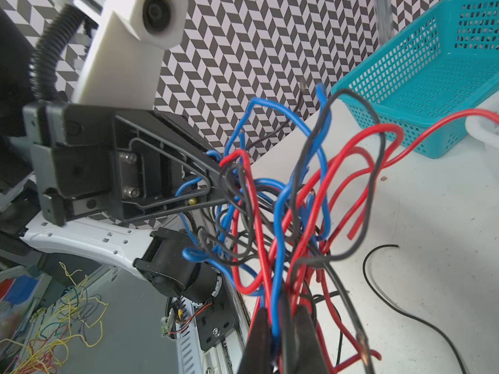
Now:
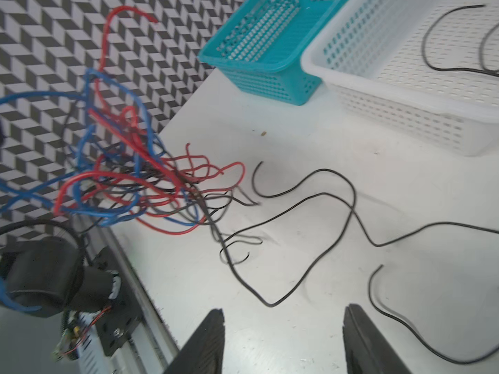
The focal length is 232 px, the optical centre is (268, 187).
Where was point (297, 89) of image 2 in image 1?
[438, 143]
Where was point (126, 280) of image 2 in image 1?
[226, 282]
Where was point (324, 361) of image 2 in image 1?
out of view
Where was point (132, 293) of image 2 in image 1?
[230, 297]
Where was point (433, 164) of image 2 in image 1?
out of view
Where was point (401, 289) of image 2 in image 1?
out of view
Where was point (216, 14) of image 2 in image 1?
[343, 48]
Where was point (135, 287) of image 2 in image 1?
[233, 292]
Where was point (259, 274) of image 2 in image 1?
[369, 336]
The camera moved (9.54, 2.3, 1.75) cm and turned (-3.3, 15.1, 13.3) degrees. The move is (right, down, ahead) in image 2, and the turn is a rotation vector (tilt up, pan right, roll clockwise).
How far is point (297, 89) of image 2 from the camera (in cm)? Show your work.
Match in image 1: (438, 143)
Lens distortion: small, but non-square pixels can throw off triangulation
Depth ~ 42.3 cm
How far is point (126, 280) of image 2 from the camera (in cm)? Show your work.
Match in image 1: (226, 282)
Lens distortion: small, but non-square pixels can throw off triangulation
Depth ~ 41.0 cm
